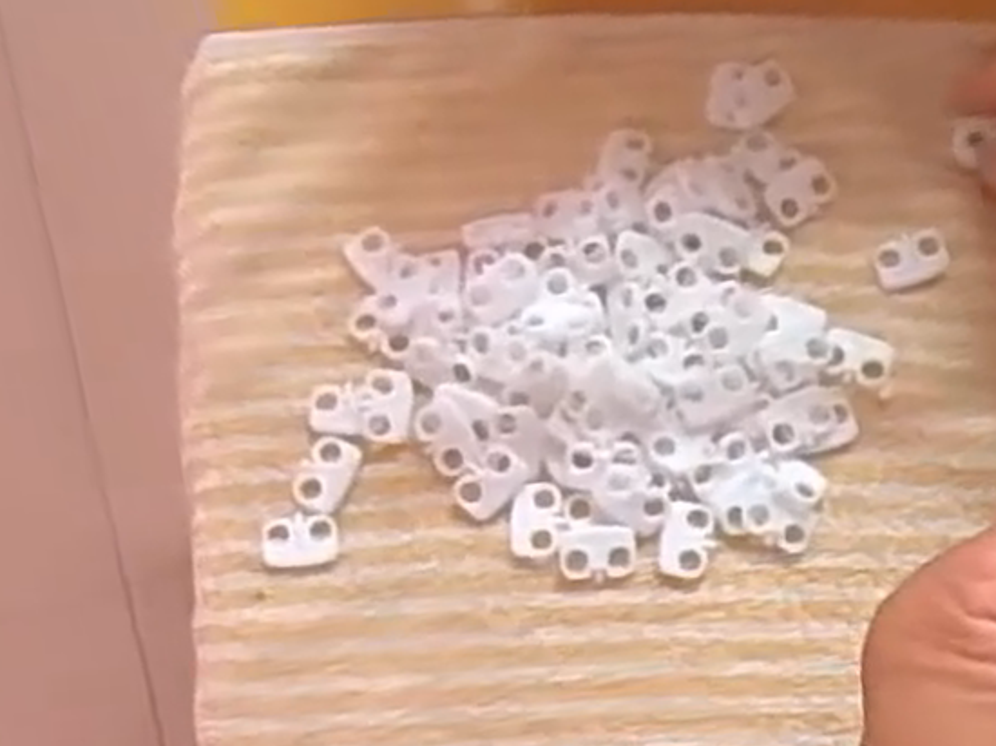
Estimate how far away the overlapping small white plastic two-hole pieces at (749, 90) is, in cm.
35.1
